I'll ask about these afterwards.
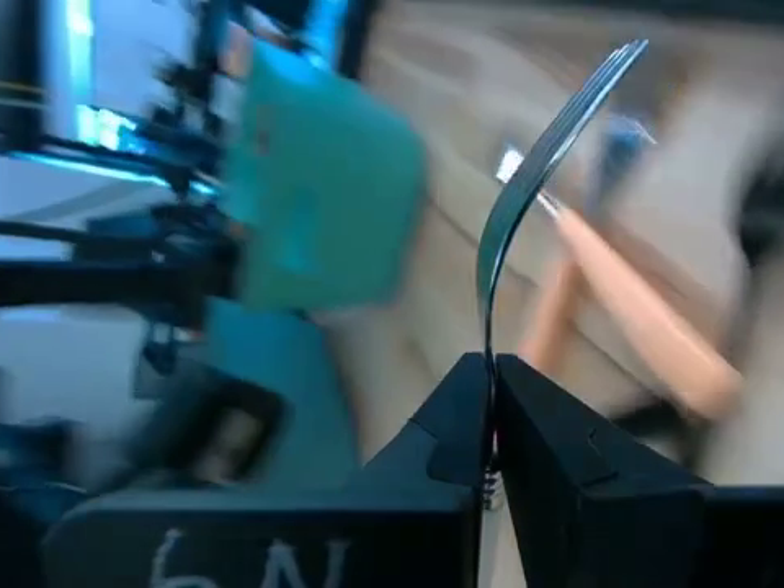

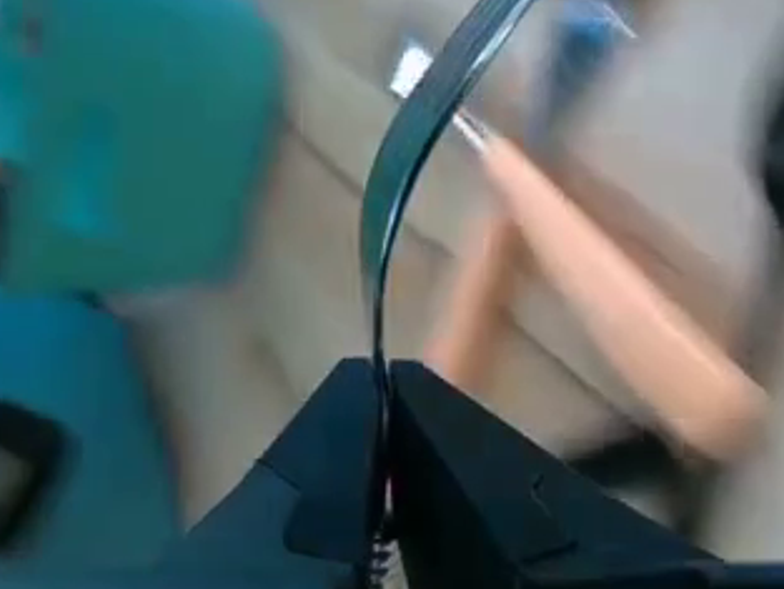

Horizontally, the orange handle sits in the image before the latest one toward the right.
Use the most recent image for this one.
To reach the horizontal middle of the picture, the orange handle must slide left.
